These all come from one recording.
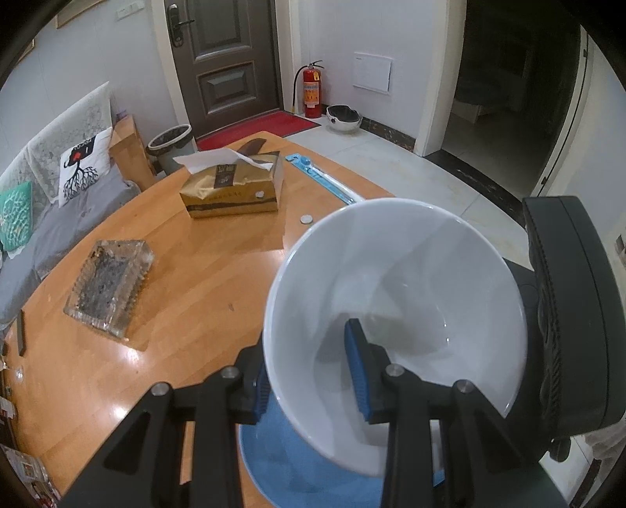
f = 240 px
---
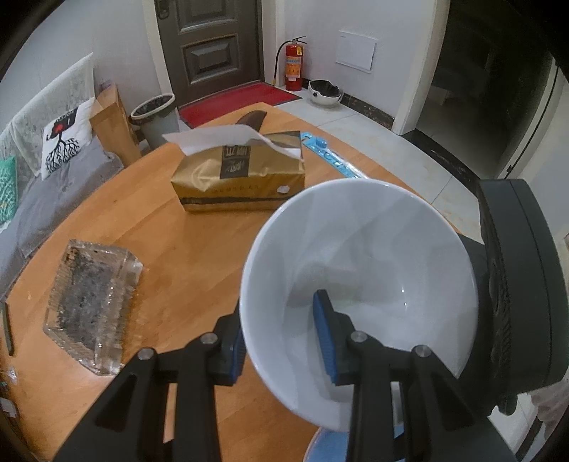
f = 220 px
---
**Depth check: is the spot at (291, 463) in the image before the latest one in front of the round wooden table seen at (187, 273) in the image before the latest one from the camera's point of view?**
Yes

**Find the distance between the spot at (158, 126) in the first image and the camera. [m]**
Approx. 1.151 m

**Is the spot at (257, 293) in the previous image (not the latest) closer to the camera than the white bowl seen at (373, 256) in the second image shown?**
No

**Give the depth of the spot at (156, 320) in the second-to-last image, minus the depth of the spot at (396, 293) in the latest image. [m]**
0.134 m

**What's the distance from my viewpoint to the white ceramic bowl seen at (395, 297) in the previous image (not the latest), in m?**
Approx. 0.137 m

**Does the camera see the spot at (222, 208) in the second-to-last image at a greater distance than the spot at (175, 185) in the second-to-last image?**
No

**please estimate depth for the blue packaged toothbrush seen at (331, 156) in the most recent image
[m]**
Approx. 0.333 m

